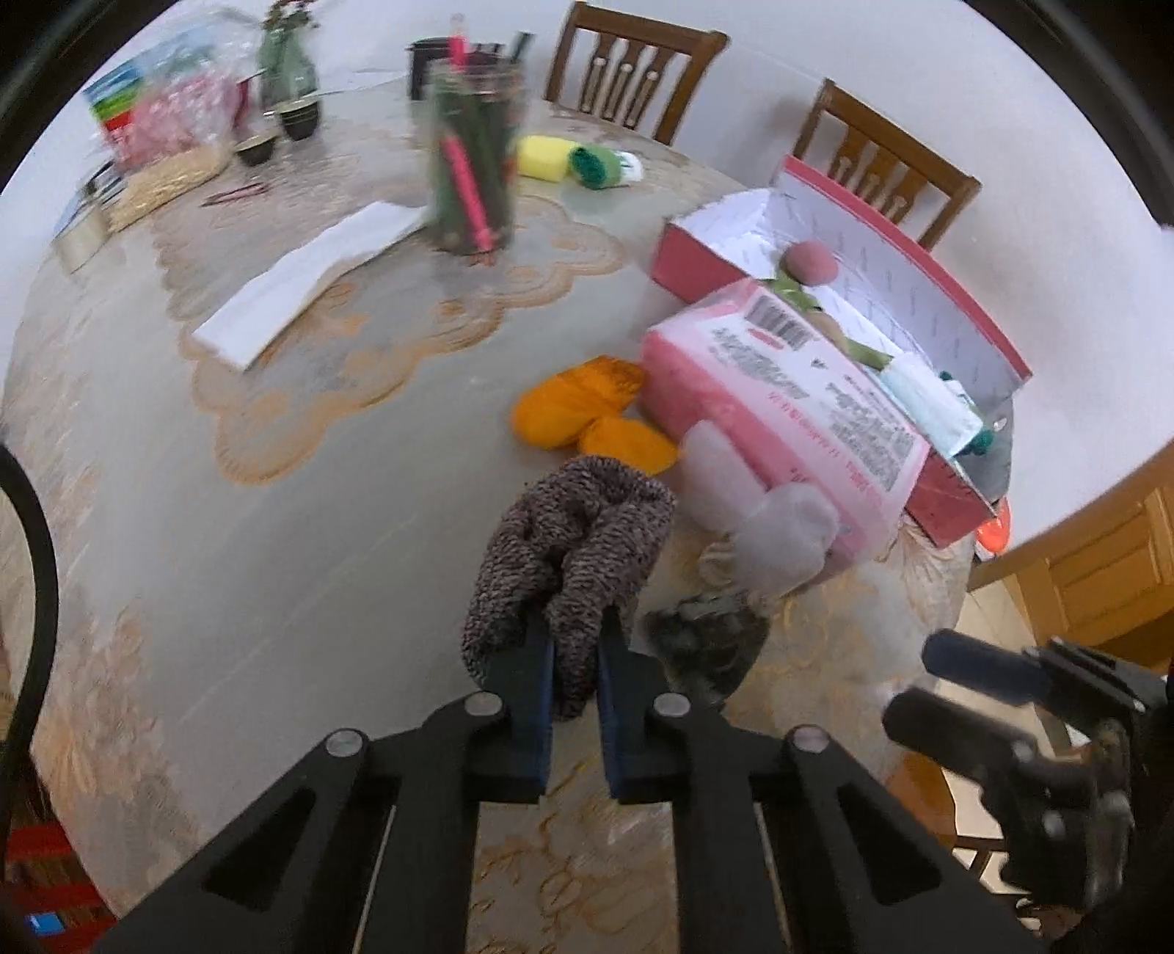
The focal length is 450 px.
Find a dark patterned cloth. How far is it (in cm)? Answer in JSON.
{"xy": [704, 638], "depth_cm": 15.3}
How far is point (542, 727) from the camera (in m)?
0.07
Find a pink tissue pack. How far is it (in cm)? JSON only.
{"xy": [793, 396], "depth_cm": 17.7}
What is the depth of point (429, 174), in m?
0.22
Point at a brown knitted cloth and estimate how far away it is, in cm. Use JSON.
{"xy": [579, 529], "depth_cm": 12.4}
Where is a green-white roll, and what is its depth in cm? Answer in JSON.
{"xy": [604, 167], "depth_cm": 30.9}
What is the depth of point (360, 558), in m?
0.17
